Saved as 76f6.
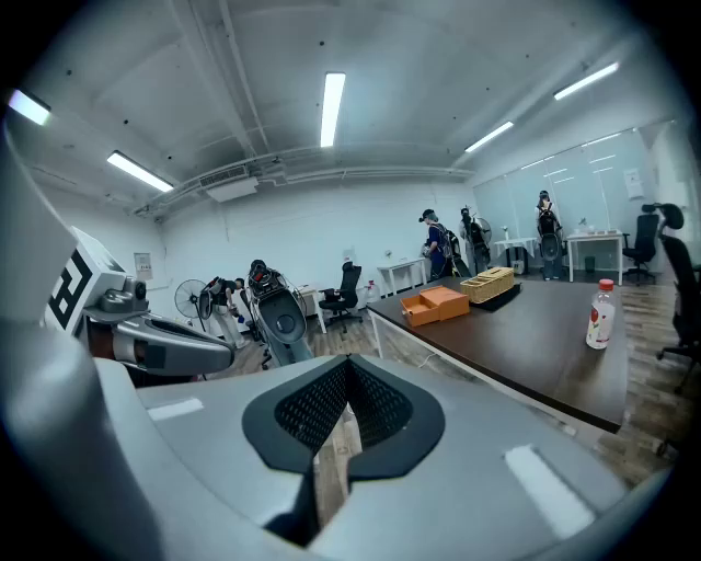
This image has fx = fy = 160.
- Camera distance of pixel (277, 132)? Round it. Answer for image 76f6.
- ~2.0 m
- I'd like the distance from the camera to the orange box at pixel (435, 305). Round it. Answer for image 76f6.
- ~0.7 m
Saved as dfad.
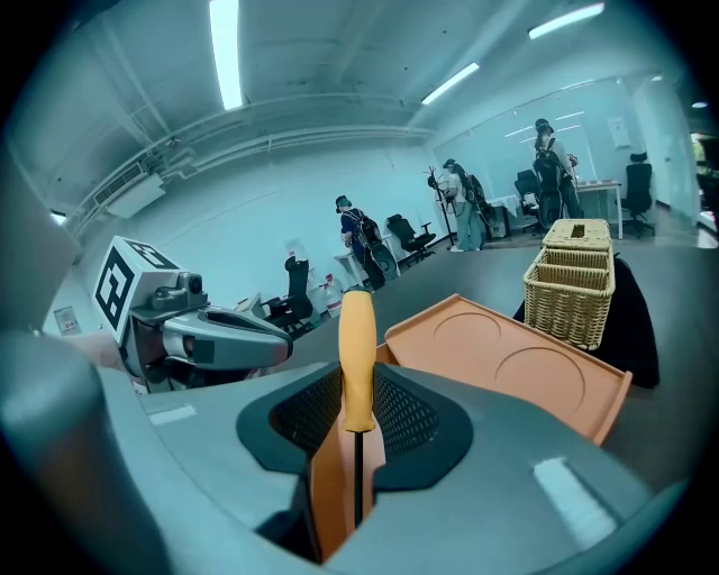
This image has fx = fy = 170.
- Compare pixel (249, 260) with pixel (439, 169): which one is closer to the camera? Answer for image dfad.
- pixel (249, 260)
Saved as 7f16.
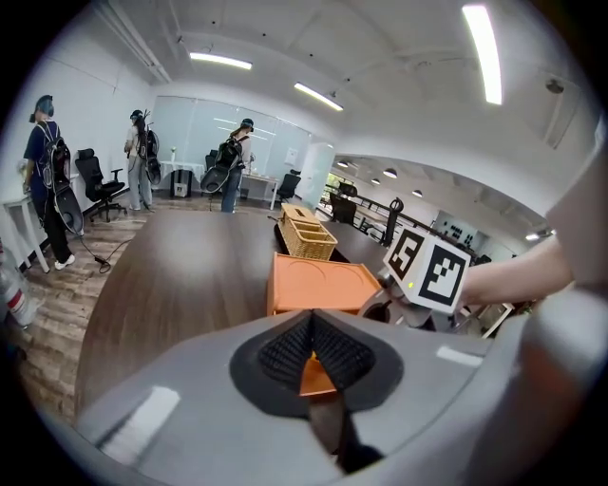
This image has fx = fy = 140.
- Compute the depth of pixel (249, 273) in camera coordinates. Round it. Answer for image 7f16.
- ~0.3 m
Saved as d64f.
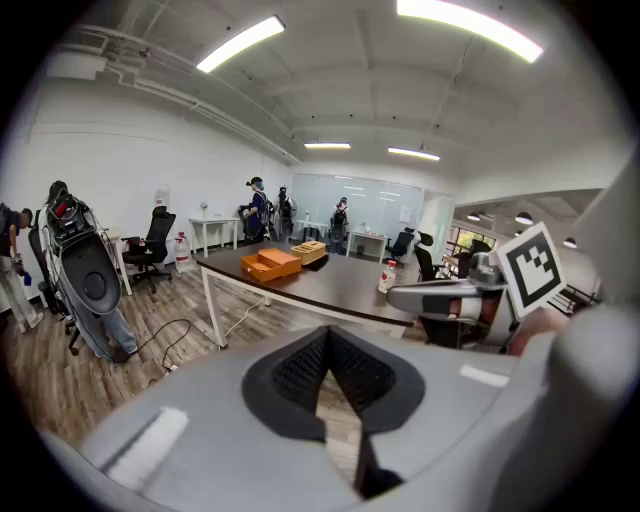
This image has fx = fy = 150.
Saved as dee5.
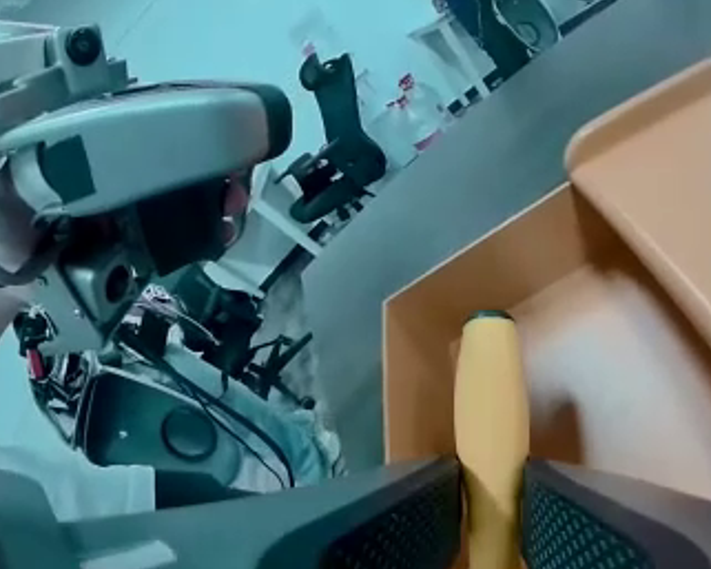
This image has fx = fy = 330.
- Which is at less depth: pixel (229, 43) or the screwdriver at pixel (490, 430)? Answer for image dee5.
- the screwdriver at pixel (490, 430)
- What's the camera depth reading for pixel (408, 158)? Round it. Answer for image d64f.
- ~3.5 m
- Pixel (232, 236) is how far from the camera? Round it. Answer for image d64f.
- ~3.4 m
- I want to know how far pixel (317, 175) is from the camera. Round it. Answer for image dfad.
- ~2.6 m
